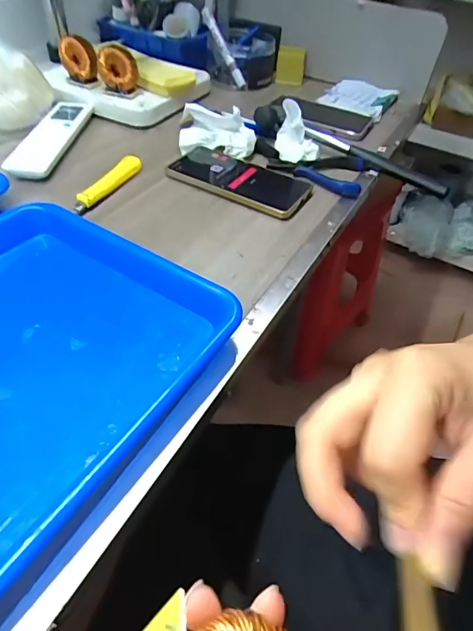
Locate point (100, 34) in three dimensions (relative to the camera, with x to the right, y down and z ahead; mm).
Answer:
(-247, -509, 758)

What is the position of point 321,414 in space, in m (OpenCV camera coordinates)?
(0.035, 0.040, 0.169)

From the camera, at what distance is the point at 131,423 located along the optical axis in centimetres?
27.9

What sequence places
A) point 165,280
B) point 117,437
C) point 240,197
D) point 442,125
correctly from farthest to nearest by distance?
point 442,125 > point 240,197 > point 165,280 > point 117,437

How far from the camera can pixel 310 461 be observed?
165 mm

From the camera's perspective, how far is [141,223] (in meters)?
0.419

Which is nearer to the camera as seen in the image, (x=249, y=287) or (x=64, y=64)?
(x=249, y=287)

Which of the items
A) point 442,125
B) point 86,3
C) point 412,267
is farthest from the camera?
point 412,267

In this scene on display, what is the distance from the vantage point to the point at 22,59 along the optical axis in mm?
548

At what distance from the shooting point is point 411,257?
1.412 meters

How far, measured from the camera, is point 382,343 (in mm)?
1357

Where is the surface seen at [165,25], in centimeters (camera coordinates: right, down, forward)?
(-11.8, -47.8, 69.1)

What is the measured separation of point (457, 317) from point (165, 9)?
47.67 inches

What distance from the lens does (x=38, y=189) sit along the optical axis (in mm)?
471

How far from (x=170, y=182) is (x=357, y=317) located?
2.884ft

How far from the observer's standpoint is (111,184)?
18.27 inches

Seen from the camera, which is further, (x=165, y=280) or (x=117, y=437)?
(x=165, y=280)

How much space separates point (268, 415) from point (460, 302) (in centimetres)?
77.4

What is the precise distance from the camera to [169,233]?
1.378 feet

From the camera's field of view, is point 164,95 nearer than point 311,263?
No

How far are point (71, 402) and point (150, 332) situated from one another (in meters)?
0.080

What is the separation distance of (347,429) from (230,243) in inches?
11.30

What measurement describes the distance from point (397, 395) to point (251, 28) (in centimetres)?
77.9
